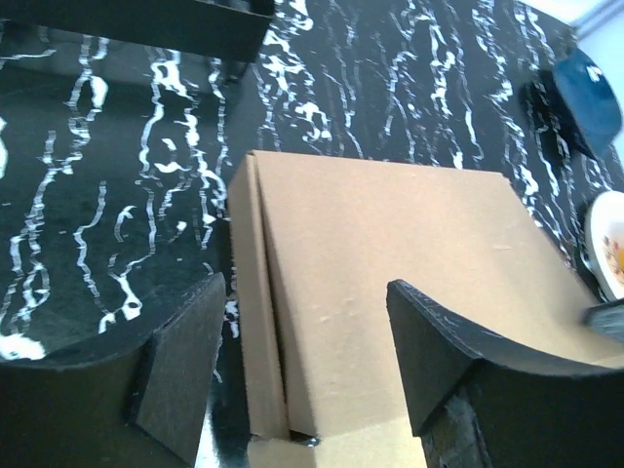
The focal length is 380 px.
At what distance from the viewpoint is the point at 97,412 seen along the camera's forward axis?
6.1 cm

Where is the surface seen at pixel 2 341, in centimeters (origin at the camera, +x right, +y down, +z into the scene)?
(-18.0, 6.0, 21.8)

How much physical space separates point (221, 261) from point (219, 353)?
67mm

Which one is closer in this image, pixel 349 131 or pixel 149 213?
pixel 149 213

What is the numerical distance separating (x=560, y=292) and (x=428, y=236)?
12.2 cm

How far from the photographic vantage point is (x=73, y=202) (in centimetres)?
25.6

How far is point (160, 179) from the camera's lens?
28.6 cm

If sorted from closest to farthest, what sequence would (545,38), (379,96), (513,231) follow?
1. (513,231)
2. (379,96)
3. (545,38)

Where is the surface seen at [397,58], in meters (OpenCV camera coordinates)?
(0.100, -0.214, 0.452)

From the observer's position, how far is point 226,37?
29.0 centimetres

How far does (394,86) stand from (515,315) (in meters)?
0.288

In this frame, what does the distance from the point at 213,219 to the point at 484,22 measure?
1.756 ft

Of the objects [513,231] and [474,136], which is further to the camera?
[474,136]

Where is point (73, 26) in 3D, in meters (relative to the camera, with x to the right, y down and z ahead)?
(-0.167, -0.146, 0.261)

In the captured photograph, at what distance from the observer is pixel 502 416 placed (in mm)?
64

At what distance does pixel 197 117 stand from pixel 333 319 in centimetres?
20.8

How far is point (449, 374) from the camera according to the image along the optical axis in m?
0.083

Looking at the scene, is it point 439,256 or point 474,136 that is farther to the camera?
point 474,136

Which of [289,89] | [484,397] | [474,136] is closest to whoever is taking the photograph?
[484,397]

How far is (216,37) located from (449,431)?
30.1 centimetres

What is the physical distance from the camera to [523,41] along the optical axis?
0.606 m

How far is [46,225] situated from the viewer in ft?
0.803

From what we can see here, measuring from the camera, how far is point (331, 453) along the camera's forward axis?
0.580 ft
